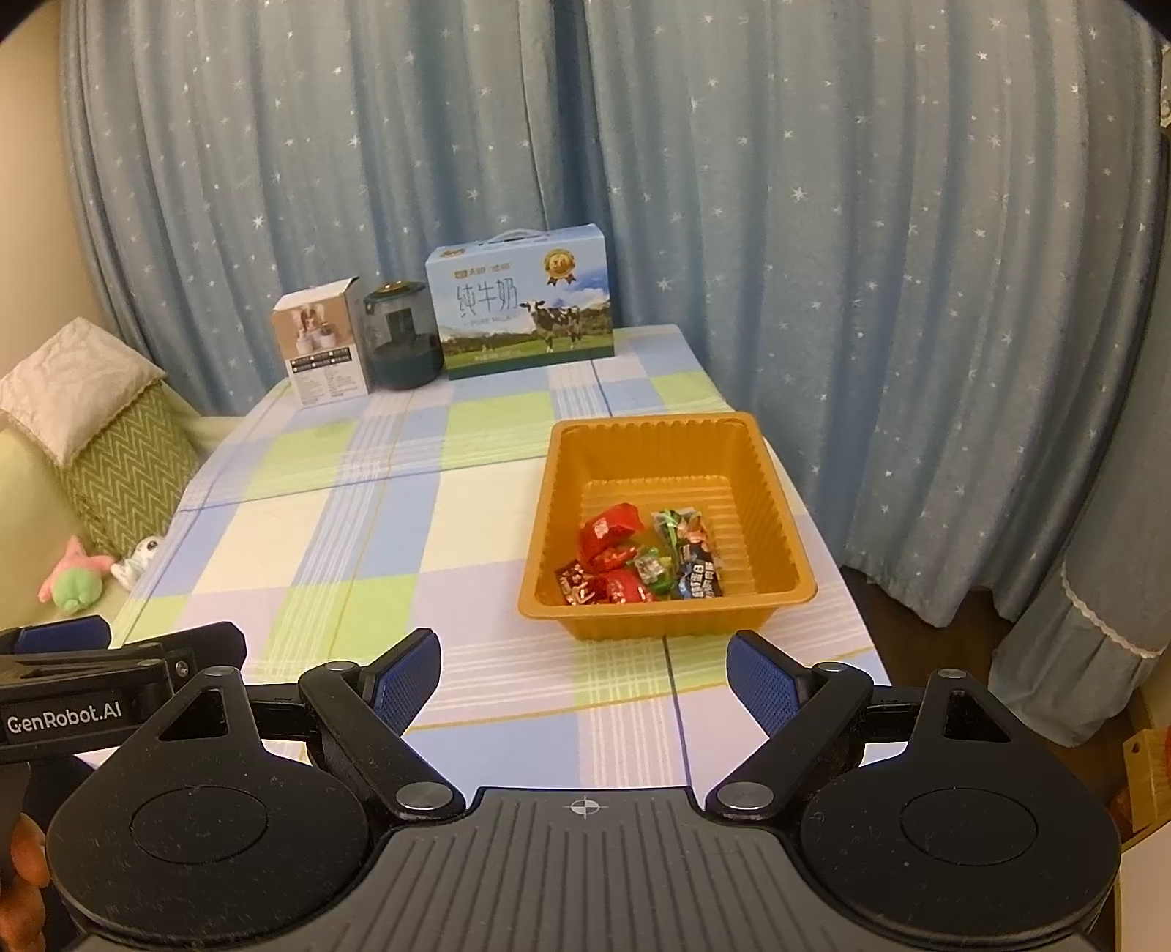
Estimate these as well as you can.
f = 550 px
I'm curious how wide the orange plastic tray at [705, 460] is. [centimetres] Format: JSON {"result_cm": 22}
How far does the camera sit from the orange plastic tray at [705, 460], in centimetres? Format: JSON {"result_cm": 59}
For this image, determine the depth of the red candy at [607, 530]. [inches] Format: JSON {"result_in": 20}
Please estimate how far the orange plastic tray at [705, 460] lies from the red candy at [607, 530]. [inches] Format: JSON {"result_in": 6}
